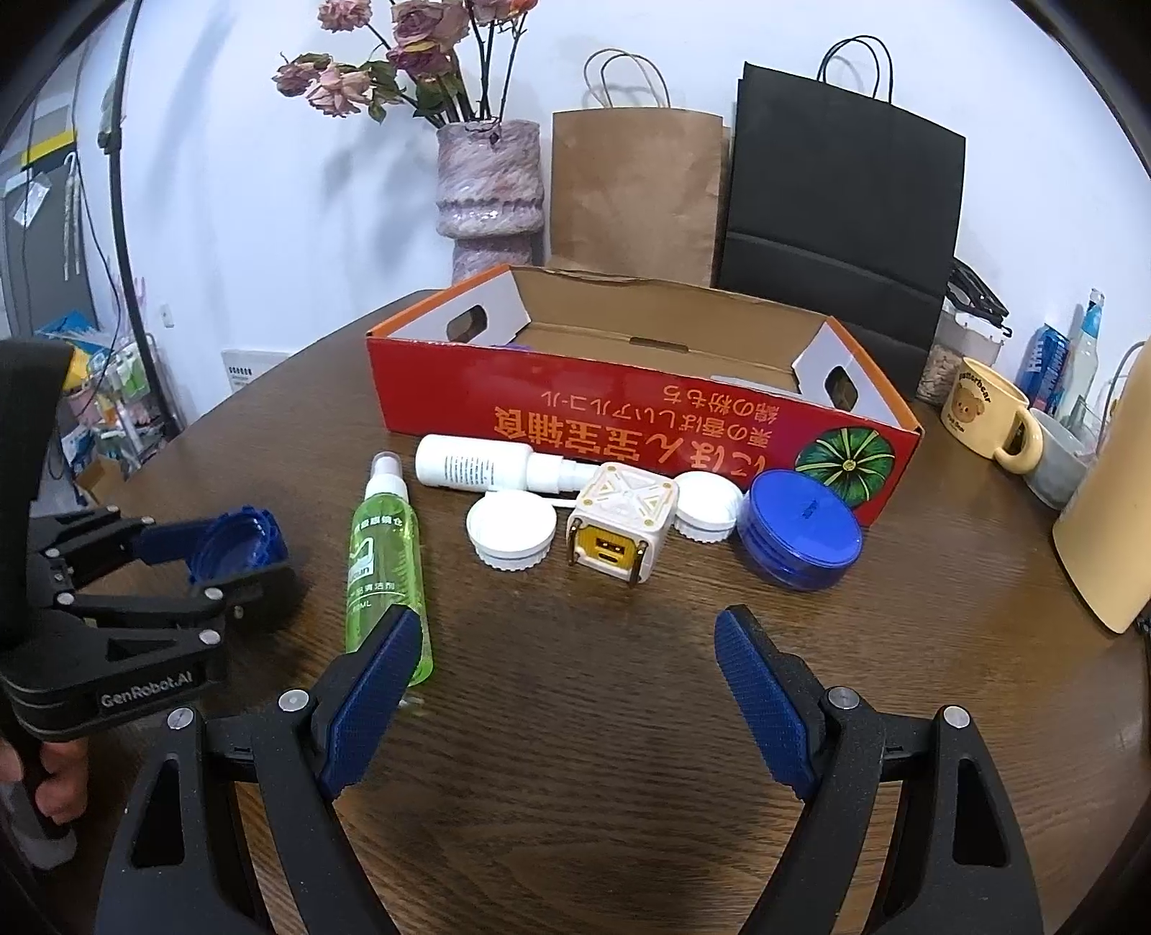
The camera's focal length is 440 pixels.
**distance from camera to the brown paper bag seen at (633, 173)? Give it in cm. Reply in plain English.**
Seen from the camera, the brown paper bag seen at (633, 173) lies at a depth of 39.8 cm.

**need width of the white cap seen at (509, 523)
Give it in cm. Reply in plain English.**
Side to side, the width of the white cap seen at (509, 523) is about 4.0 cm.

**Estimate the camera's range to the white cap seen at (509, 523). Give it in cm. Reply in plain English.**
Along the camera's viewing axis, the white cap seen at (509, 523) is 19.9 cm out.

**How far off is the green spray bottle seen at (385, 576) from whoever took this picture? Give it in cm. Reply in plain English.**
Seen from the camera, the green spray bottle seen at (385, 576) lies at a depth of 15.2 cm.

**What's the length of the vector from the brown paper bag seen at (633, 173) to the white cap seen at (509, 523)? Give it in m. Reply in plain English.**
The direct distance between the brown paper bag seen at (633, 173) and the white cap seen at (509, 523) works out to 0.427 m.

